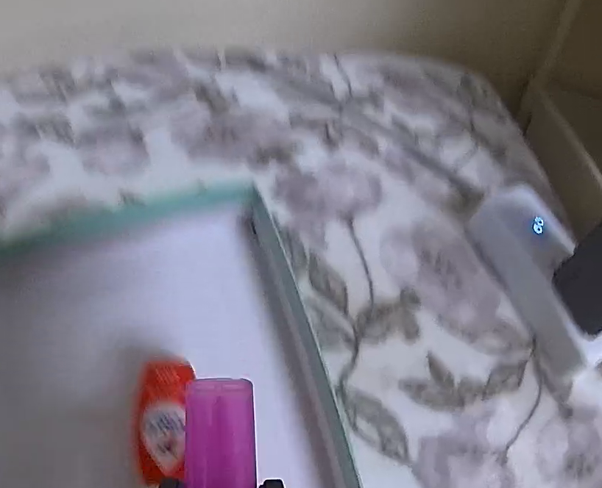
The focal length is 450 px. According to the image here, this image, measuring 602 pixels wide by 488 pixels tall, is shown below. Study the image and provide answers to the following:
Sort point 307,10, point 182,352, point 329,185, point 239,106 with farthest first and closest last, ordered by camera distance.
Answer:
1. point 307,10
2. point 239,106
3. point 329,185
4. point 182,352

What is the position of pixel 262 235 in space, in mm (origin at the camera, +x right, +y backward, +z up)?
(-20, -234, 4)

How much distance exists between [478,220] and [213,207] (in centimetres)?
15.7

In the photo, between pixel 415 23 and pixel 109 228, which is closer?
pixel 109 228

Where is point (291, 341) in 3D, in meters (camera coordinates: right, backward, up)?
(-0.004, -0.207, -0.045)

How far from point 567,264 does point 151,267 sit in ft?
0.718

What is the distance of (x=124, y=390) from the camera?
0.182m

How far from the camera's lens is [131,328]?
202 millimetres

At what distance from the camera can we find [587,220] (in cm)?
35.9

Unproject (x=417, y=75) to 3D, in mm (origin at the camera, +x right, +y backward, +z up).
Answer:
(109, -388, 159)

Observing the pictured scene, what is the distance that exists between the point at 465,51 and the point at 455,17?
0.134ft

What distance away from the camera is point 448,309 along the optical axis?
0.238 m

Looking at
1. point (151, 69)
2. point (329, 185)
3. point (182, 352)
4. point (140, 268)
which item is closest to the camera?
point (182, 352)

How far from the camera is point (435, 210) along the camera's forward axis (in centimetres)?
28.2

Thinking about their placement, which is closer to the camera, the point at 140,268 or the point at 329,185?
the point at 140,268

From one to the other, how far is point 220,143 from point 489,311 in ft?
0.634

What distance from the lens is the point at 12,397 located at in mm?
171

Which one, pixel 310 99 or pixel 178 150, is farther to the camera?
pixel 310 99

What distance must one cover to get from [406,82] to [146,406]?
1.105ft

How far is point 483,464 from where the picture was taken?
0.188 m

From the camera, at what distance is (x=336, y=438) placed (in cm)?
16.5

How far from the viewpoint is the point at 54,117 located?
0.299 meters

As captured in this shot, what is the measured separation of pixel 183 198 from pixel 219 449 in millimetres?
142
